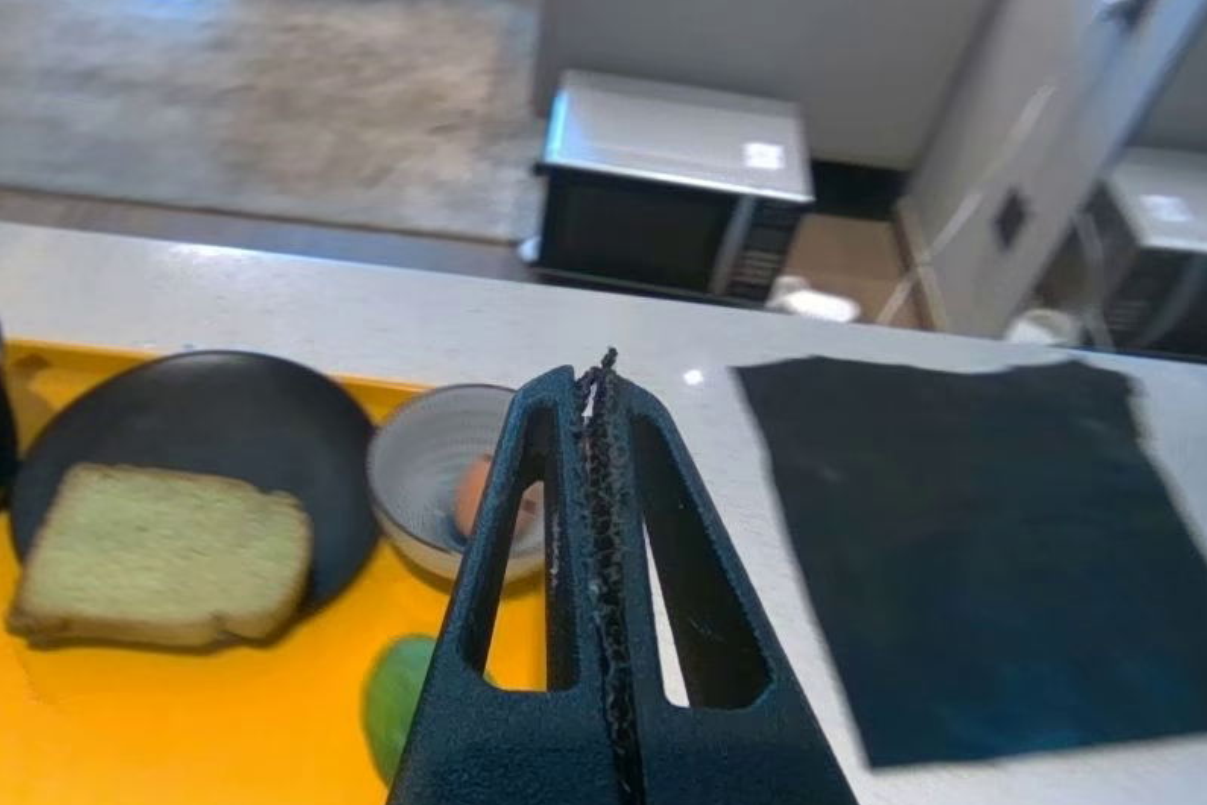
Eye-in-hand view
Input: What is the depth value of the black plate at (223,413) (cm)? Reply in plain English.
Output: Measured from the camera, the black plate at (223,413) is 57.4 cm away.
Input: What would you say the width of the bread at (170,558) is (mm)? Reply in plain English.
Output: The estimated width of the bread at (170,558) is 136 mm.
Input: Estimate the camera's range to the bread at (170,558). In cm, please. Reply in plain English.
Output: The bread at (170,558) sits 48.4 cm from the camera.
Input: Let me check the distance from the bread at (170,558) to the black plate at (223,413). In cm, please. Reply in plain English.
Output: In the real scene, the bread at (170,558) and the black plate at (223,413) are separated by 11.6 cm, point to point.
